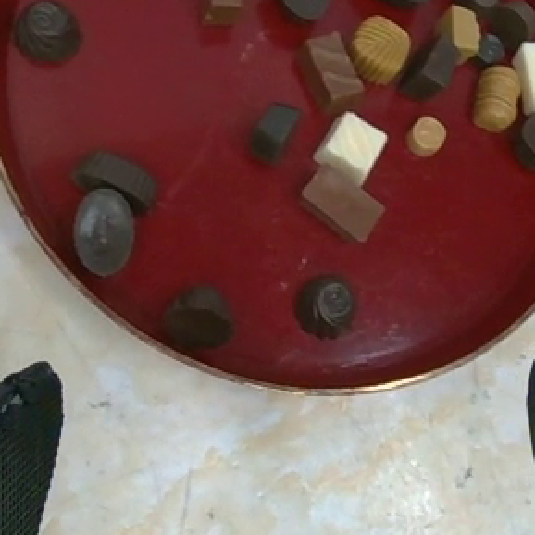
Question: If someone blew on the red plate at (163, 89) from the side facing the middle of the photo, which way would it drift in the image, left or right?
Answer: Left

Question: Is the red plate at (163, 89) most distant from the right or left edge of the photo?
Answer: Right

